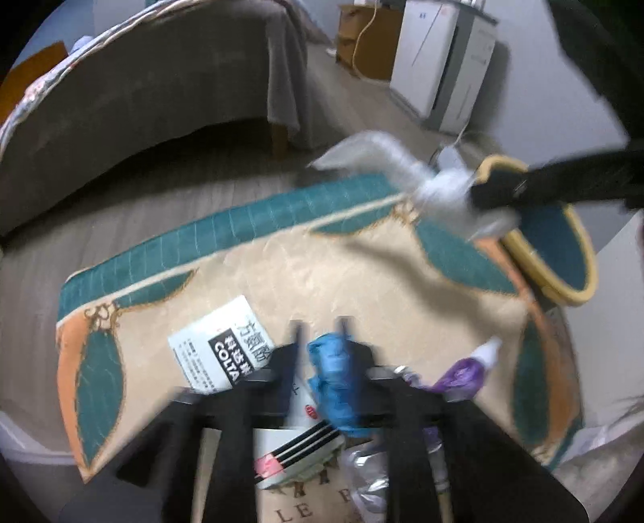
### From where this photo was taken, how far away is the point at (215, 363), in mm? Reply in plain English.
150 mm from the camera.

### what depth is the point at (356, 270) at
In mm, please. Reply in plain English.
213 mm, roughly.

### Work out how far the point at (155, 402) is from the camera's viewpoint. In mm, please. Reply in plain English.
I'd estimate 143 mm.

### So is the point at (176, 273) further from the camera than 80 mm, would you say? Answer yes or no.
yes

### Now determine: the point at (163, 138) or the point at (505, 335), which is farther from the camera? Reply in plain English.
It's the point at (163, 138).

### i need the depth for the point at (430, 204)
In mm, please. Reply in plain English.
Maybe 140 mm.

